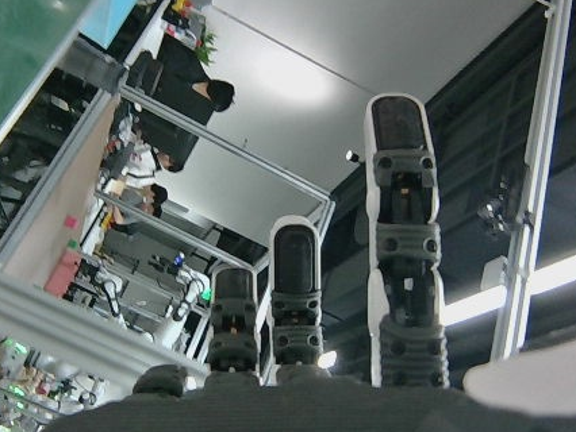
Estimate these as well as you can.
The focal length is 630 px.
estimated 3D distance, the surface at (417,289) to the surface at (522,282):
36.4 inches
estimated 3D distance, the surface at (509,375) to the surface at (0,74):
18.5 inches
estimated 3D distance, the surface at (96,428) to the surface at (285,313):
5.2 inches
the surface at (285,313) depth:
9.3 inches
the surface at (417,289) vs the surface at (522,282) nearer:
the surface at (417,289)
closer: the surface at (0,74) or the surface at (488,398):
the surface at (488,398)
the surface at (509,375) depth estimate:
5.3 inches
